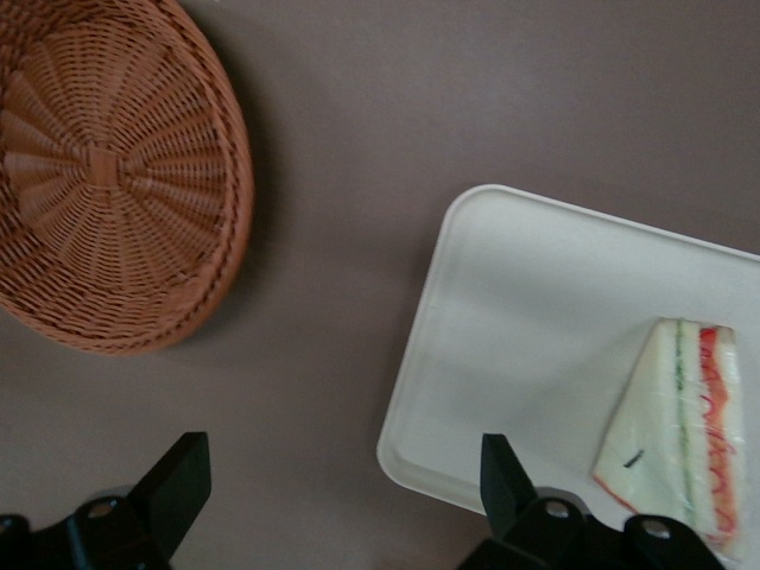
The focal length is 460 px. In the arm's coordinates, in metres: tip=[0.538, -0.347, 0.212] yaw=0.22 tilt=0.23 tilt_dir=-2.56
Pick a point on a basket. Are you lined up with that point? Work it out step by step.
Basket: pixel (127, 177)
Spot straight below the gripper: (421, 295)
Offset right in the picture ~ -0.238 m
Offset up in the picture ~ 0.091 m
Picture right, in the arm's axes = (cos(yaw), sin(yaw)) = (cos(0.22), sin(0.22)) = (0.976, 0.218)
Picture up, in the arm's axes = (-sin(yaw), cos(yaw)) = (-0.218, 0.976)
Move = offset right * picture right + offset up * picture up = -0.238 * (0.976, 0.218) + 0.091 * (-0.218, 0.976) = (-0.252, 0.037) m
Goal = tip + move = (0.538, -0.347) + (-0.252, 0.037) = (0.286, -0.310) m
Length of the move = sqrt((-0.252)**2 + 0.037**2) = 0.255 m
Lined up (within 0.02 m)? 0.255 >= 0.02, so no
